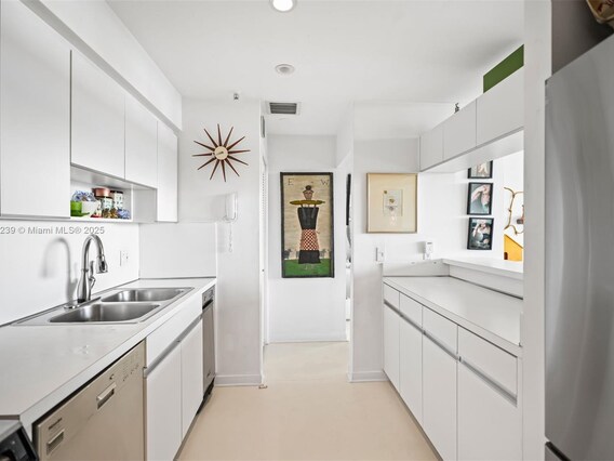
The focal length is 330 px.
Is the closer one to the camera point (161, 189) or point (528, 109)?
point (528, 109)

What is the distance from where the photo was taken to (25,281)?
158 centimetres

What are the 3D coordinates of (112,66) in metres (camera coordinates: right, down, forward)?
(-0.99, -0.84, 1.73)

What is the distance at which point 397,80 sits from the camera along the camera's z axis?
2559 mm

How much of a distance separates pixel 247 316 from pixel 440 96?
2.56 metres

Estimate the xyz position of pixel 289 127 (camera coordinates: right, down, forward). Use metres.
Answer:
(-0.20, -1.15, 3.72)

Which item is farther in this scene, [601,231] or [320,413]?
[320,413]

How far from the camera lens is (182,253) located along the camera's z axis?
2.89 metres

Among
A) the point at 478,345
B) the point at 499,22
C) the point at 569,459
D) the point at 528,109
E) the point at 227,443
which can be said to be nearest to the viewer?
the point at 569,459

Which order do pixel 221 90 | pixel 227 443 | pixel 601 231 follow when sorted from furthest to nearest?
pixel 221 90 > pixel 227 443 > pixel 601 231

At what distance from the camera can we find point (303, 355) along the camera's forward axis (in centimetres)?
362

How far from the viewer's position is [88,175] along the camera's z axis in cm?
175

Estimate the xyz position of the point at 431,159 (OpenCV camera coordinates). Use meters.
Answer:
(1.02, -0.58, 2.72)

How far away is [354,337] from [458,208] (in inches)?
59.3

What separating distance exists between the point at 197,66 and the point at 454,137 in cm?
187

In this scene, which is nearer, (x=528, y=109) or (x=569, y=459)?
(x=569, y=459)

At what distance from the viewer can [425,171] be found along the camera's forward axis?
2967 mm

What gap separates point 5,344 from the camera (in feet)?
4.05

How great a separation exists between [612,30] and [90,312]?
2508 mm

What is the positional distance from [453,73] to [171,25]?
1911mm

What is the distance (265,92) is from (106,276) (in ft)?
6.01

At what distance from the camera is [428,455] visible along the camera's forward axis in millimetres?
2031

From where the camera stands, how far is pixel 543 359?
105 centimetres
